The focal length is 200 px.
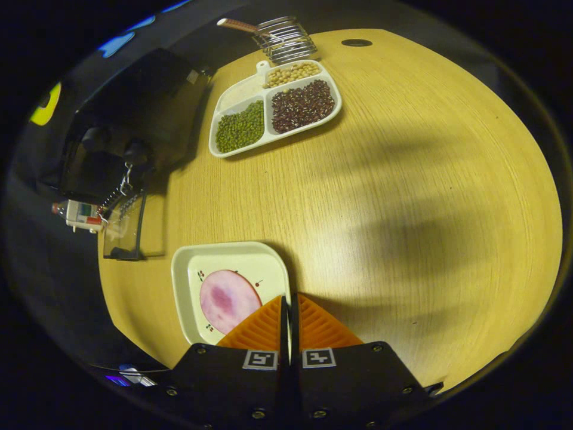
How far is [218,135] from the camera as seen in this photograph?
20.5 cm

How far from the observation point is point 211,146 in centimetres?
19.7

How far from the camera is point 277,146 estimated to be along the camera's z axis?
0.18 m

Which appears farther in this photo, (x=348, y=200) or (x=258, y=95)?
(x=258, y=95)

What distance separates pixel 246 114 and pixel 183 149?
0.10m

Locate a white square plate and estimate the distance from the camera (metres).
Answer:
(270, 271), 0.156 metres

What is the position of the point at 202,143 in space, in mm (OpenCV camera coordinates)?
(-120, -118, 238)

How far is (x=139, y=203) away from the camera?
217 millimetres

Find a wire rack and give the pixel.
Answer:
[285, 39]

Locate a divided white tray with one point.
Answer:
(274, 107)

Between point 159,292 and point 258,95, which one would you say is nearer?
point 258,95

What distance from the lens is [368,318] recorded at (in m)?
0.12

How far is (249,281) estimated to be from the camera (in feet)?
0.53

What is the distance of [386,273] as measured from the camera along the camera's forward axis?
11.9 cm

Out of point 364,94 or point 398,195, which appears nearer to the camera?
point 398,195

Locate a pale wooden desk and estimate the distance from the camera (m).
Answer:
[410,197], 0.121 m

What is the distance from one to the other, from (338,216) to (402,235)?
0.05 metres

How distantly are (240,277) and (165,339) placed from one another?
27.6cm

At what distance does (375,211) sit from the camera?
0.13m

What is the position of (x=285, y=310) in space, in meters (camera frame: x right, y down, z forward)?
(-0.001, 0.074, 0.116)

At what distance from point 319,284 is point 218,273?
101 millimetres
